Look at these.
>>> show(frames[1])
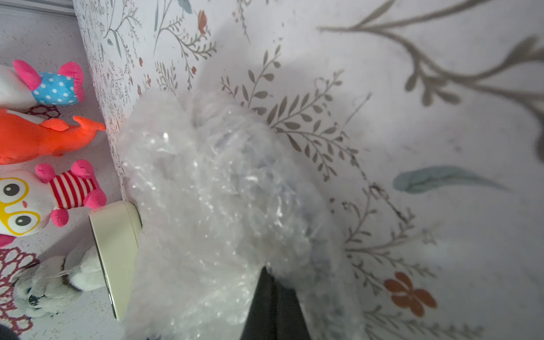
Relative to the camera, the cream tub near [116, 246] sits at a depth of 40.8 centimetres.
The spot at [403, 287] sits 7.7 centimetres from the camera.
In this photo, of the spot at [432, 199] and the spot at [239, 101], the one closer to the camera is the spot at [432, 199].
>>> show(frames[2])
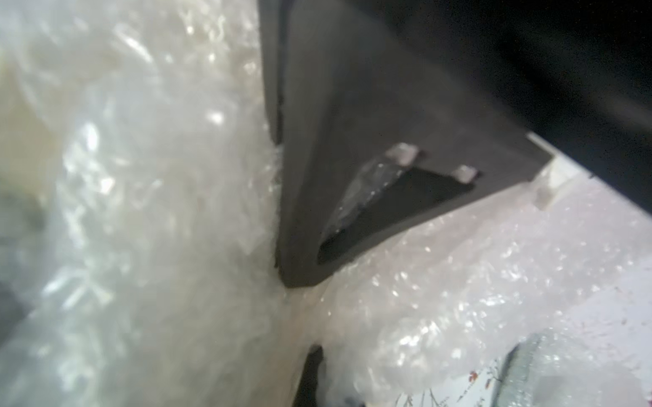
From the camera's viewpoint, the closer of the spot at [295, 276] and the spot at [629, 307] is the spot at [295, 276].
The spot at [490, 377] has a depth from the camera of 24.8 centimetres.
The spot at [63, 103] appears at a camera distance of 6.0 centimetres.
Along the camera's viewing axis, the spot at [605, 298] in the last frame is 36.8 centimetres out.
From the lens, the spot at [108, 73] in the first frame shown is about 38.0 centimetres away.
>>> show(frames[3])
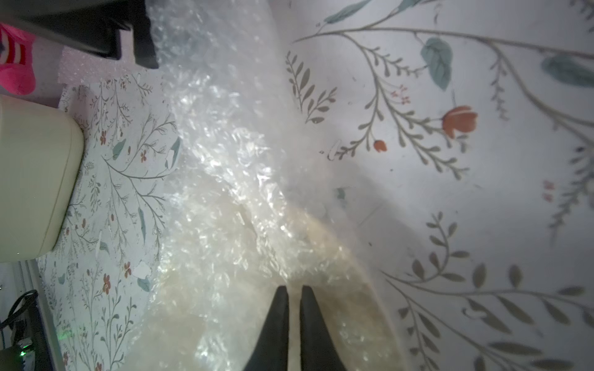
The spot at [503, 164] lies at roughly 7.7 centimetres from the camera.
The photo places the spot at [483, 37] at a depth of 8.4 centimetres.
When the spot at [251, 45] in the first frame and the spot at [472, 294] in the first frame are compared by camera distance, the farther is the spot at [251, 45] in the first frame.
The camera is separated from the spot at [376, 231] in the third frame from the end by 7.9 centimetres.
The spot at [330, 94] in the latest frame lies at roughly 11.4 centimetres from the camera.
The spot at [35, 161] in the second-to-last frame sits 5.9 centimetres from the camera.
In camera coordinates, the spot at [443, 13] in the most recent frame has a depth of 9.1 centimetres.
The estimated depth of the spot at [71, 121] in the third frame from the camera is 29.2 centimetres.
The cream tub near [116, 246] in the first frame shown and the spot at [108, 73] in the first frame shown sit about 28.9 centimetres from each other.
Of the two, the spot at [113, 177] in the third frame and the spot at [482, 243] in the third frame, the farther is the spot at [113, 177] in the third frame.
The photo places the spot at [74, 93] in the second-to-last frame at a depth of 6.1 centimetres.
